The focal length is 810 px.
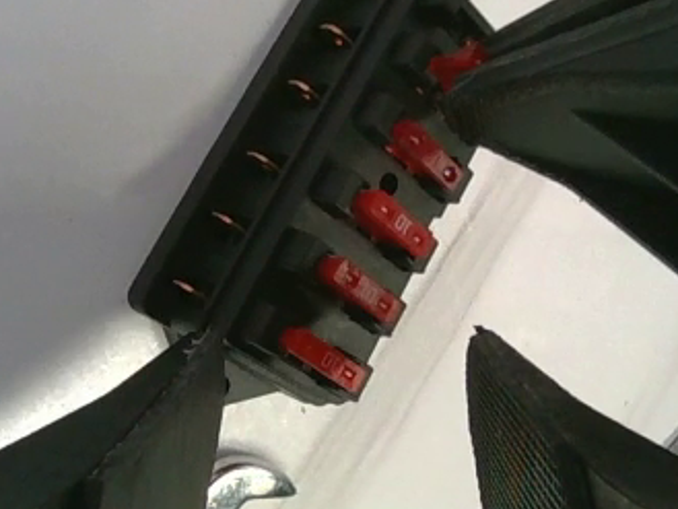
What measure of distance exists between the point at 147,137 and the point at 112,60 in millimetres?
16

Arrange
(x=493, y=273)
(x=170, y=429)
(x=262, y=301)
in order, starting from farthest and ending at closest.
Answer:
1. (x=493, y=273)
2. (x=262, y=301)
3. (x=170, y=429)

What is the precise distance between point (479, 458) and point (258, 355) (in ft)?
0.14

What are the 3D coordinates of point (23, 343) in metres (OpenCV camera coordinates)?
(-0.060, 0.017, 0.154)

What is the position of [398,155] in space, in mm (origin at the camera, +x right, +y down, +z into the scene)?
(11, -19, 155)

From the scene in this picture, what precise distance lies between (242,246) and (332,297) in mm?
20

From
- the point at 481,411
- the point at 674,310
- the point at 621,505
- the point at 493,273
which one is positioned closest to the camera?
the point at 621,505

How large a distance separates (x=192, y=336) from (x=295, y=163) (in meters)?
0.04

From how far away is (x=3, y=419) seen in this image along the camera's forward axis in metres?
0.15

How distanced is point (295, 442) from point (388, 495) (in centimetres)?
3.8

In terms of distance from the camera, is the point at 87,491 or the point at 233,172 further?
the point at 233,172

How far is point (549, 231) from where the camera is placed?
0.789 ft

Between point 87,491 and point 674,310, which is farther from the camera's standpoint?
point 674,310

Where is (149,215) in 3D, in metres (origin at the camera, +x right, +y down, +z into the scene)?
(-0.039, -0.008, 0.165)

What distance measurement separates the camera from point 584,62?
0.12 m

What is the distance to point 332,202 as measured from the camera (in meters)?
0.15

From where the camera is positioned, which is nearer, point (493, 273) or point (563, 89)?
point (563, 89)

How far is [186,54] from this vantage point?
0.539ft

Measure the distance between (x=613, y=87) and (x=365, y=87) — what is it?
0.06m

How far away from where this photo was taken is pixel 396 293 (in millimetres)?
156

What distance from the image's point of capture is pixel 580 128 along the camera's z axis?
126 millimetres

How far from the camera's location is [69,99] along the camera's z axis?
5.99 inches

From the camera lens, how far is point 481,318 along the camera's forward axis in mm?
230
